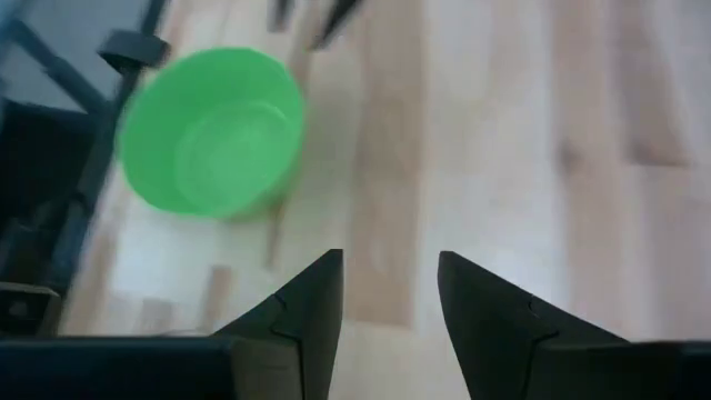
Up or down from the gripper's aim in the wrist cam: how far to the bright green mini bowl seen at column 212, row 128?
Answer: Nudge it 0.6 inches up.
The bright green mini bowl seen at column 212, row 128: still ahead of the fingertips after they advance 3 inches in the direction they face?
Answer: yes
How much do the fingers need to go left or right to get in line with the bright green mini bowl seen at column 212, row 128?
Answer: 4.8 inches left, approximately.
